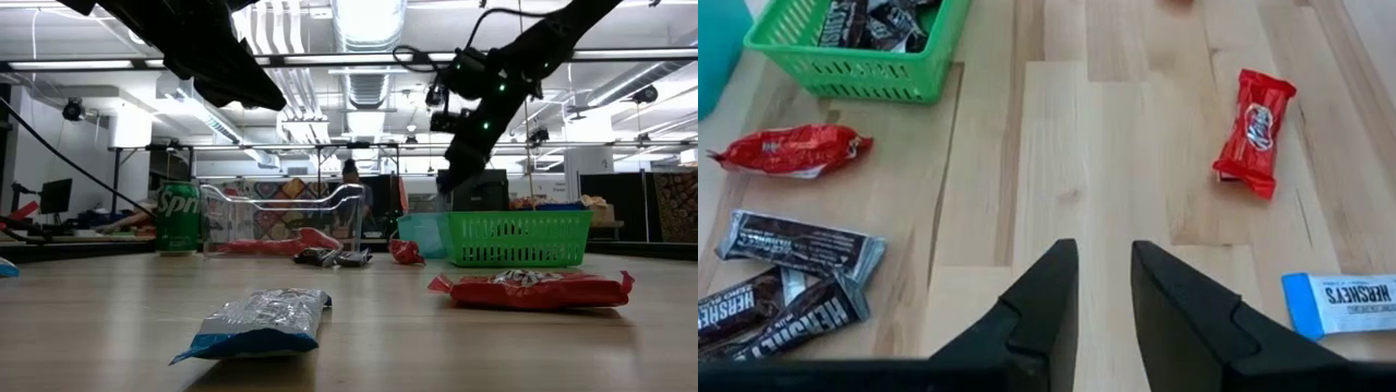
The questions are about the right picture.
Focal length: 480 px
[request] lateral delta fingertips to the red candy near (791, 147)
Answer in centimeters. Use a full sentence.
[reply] The side offset from the fingertips to the red candy near (791, 147) works out to 17.1 cm left.
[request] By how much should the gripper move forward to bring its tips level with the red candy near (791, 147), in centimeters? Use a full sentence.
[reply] Depth-wise, along the approach, the red candy near (791, 147) lies in front of the fingers by 17.2 cm.
